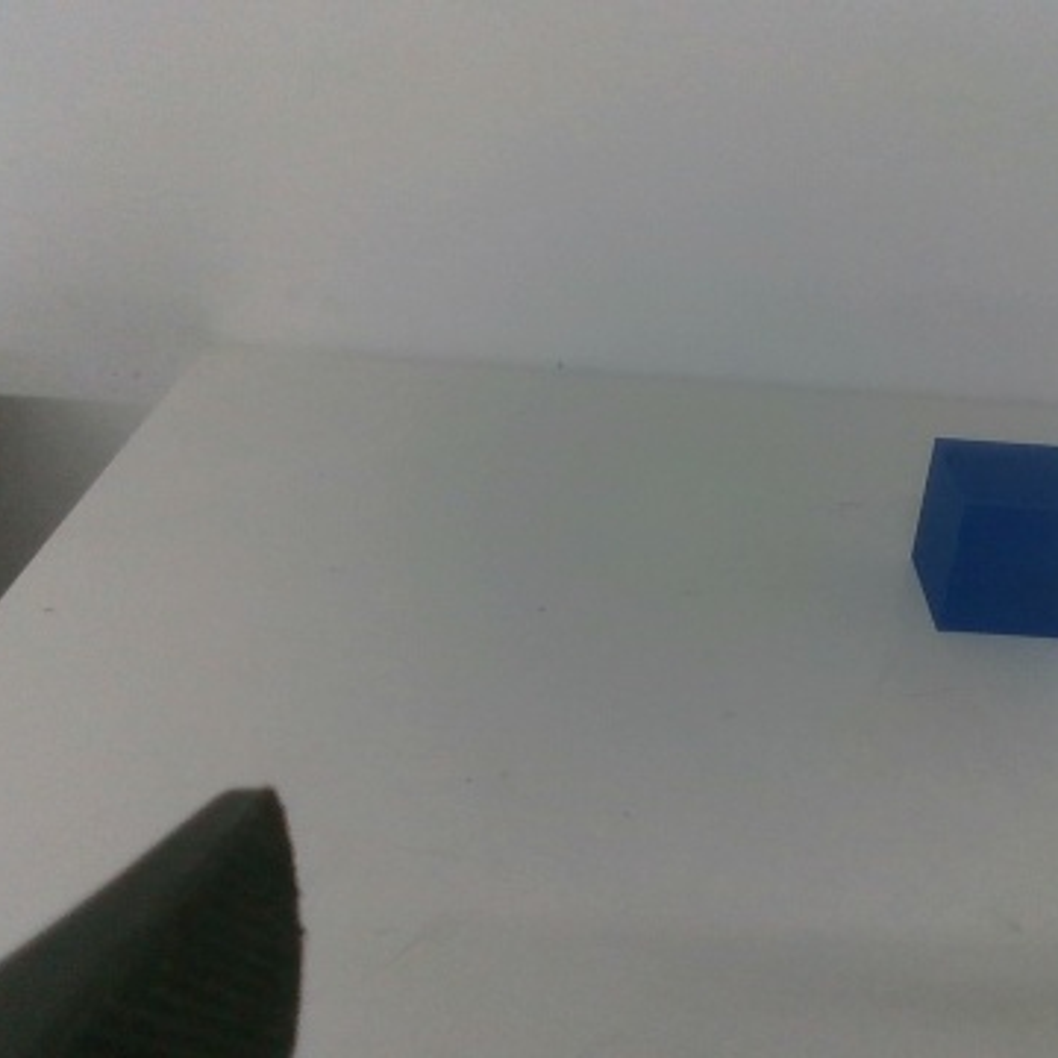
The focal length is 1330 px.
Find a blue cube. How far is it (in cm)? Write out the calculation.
Position in the image: (1015, 512)
Endpoints: (1006, 634), (1019, 444)
Apparent size = √((1019 - 1006)² + (634 - 444)²) = 190 px
Physical size ≈ 6.8 cm
Distance from the camera = focal length · physical size / apparent size = 1330 · 6.8 / 190 = 47.6 cm
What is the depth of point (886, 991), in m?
0.322
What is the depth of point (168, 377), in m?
0.663
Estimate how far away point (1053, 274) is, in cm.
62.5
